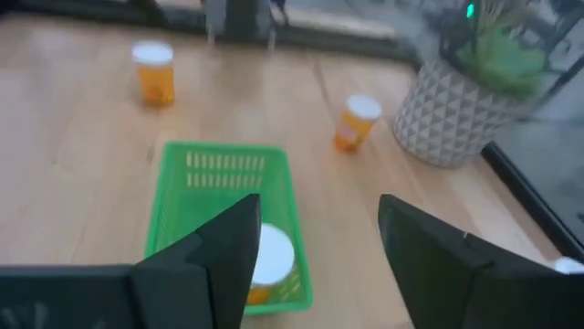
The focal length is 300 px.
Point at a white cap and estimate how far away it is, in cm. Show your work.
Position in the image: (275, 263)
Endpoints: (270, 284), (280, 229)
Apparent size = √((280 - 270)² + (284 - 229)²) = 56 px
True size ≈ 4.0 cm
Distance = focal length × true size / apparent size = 300 × 4.0 / 56 = 21.4 cm
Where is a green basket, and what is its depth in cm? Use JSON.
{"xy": [212, 173], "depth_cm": 29.7}
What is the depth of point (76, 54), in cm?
41.4
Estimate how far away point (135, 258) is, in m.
0.250
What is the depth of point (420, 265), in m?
0.077
